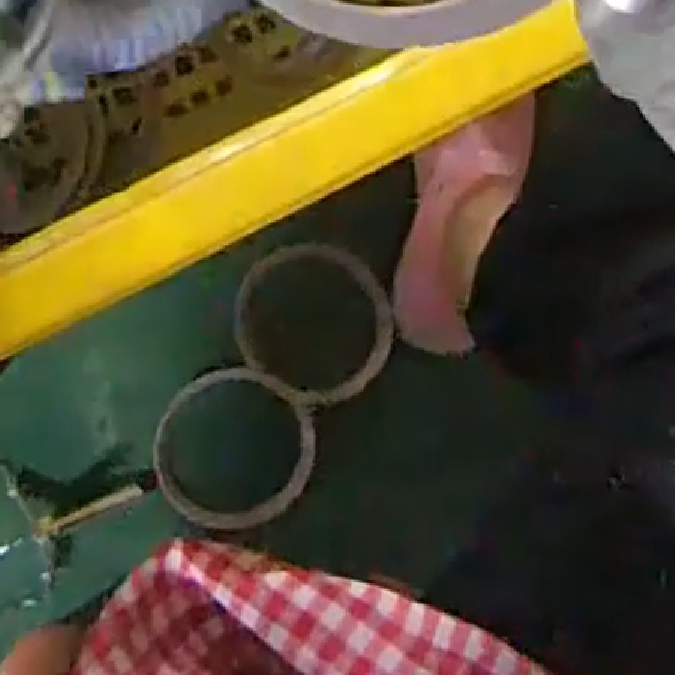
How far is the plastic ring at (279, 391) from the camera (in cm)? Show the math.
Edge pixels: (234, 366), (234, 532)
Physical size ≈ 11.7 cm
Apparent size = 532 − 366 = 166 px
Focal length ≈ 1150 px
Depth = focal length × physical size ÷ apparent size = 1150 × 11.7 ÷ 166 = 81.1 cm
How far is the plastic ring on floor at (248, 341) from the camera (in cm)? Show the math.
Edge pixels: (314, 242), (314, 403)
Physical size ≈ 11.4 cm
Apparent size = 403 − 242 = 161 px
Depth = focal length × physical size ÷ apparent size = 1150 × 11.4 ÷ 161 = 81.4 cm
